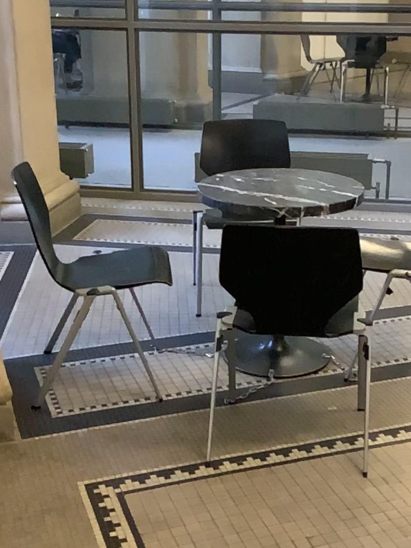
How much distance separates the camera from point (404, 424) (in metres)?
3.25

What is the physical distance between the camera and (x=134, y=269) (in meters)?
3.90

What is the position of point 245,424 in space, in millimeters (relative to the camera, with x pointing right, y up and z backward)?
(139, -521, -3254)

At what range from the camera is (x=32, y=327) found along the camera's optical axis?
13.7 ft

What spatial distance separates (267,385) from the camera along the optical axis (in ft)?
11.2

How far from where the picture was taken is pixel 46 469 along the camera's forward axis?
117 inches

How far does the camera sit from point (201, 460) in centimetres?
302

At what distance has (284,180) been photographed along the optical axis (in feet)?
12.0

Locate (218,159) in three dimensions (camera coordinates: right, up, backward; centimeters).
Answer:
(6, 53, -432)

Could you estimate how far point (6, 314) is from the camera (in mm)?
4326

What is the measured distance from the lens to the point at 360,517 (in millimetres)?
2713
